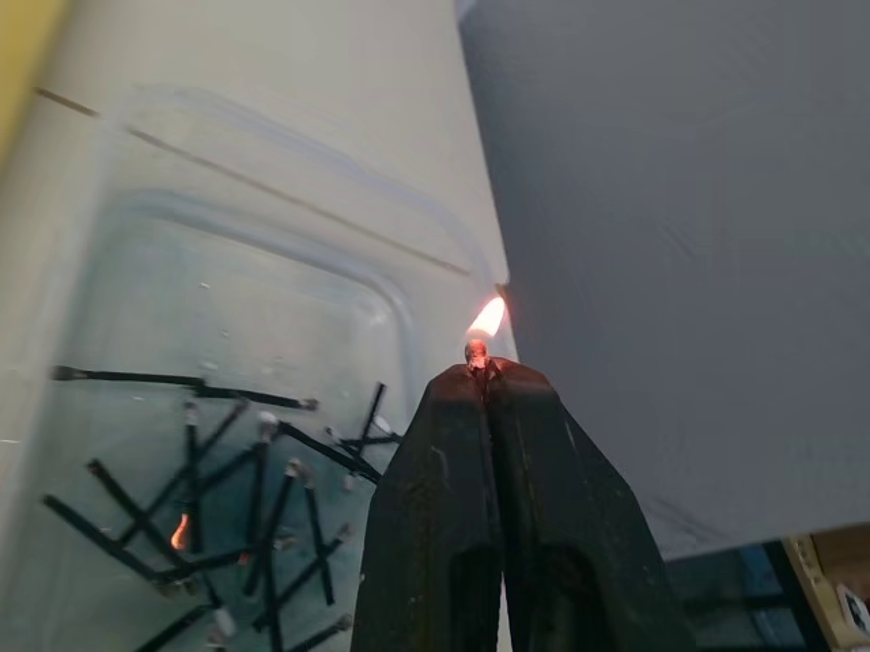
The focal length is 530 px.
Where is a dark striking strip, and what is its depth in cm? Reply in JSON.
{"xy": [74, 519], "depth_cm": 12.6}
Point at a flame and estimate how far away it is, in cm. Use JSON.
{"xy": [177, 539], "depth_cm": 13.8}
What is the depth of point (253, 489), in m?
0.156
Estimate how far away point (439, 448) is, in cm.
7.0
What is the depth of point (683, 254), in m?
0.323
